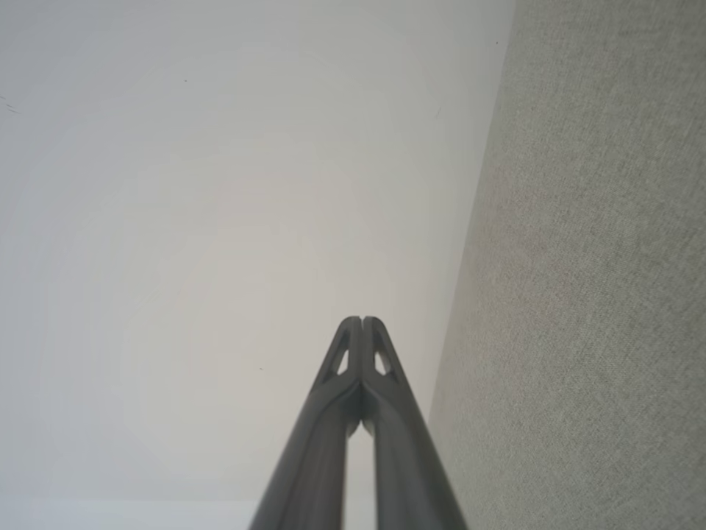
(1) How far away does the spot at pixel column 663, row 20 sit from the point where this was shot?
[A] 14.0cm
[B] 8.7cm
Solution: [A] 14.0cm
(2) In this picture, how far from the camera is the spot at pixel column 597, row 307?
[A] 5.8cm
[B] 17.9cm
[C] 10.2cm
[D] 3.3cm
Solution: [B] 17.9cm
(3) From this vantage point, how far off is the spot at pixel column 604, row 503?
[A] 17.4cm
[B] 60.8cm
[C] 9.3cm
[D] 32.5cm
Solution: [A] 17.4cm
